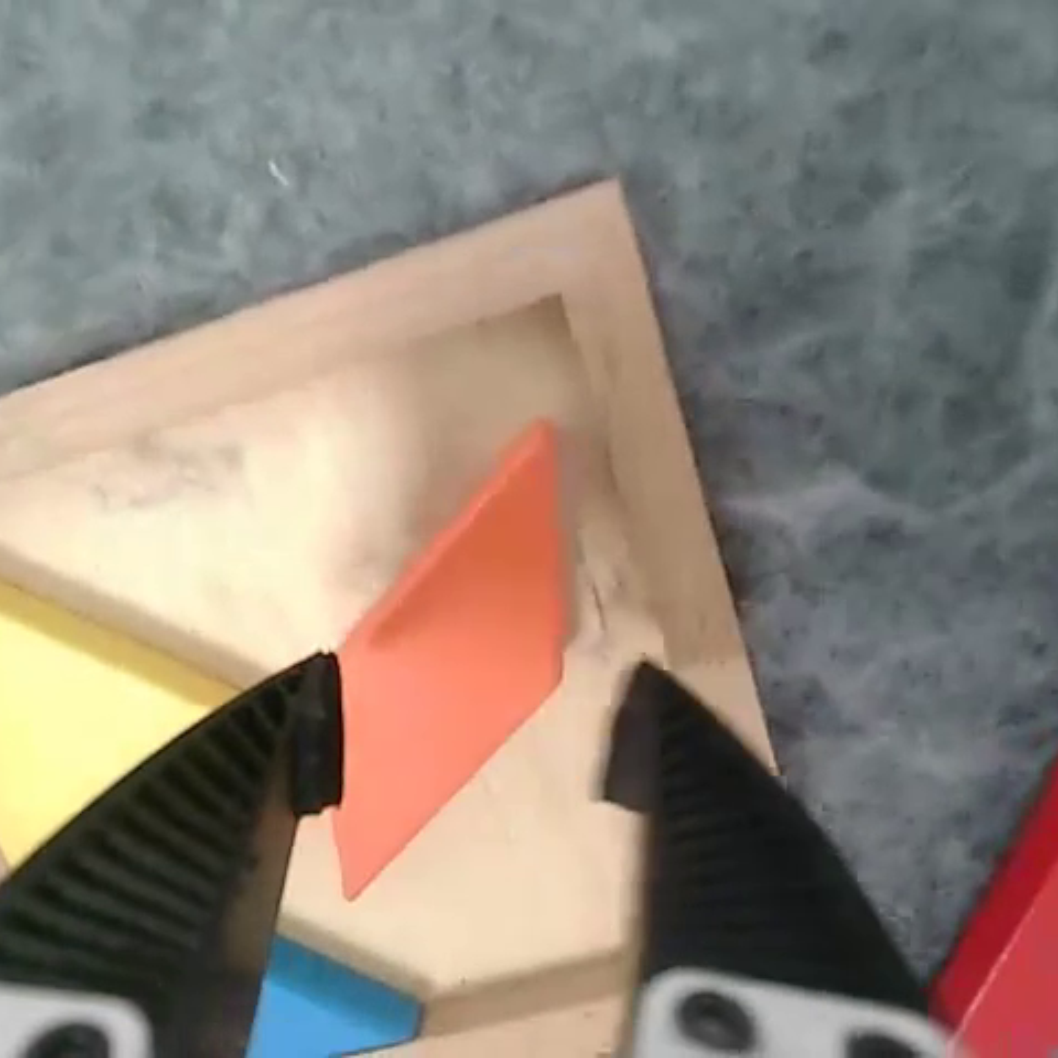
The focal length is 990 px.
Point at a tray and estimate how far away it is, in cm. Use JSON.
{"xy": [223, 351], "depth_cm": 12.5}
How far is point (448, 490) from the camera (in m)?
0.14
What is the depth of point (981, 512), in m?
0.13
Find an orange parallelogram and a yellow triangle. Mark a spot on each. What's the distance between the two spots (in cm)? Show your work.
Orange parallelogram: at (457, 651), depth ~ 13.2 cm
Yellow triangle: at (27, 675), depth ~ 13.8 cm
Difference across the image ~ 6.0 cm
Depth difference = 13.8 - 13.2 = 0.6 cm
Straight-line distance = sqrt(difference across the image**2 + depth difference**2) = sqrt(6.0**2 + 0.6**2) = 6.0 cm
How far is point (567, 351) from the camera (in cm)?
12.8
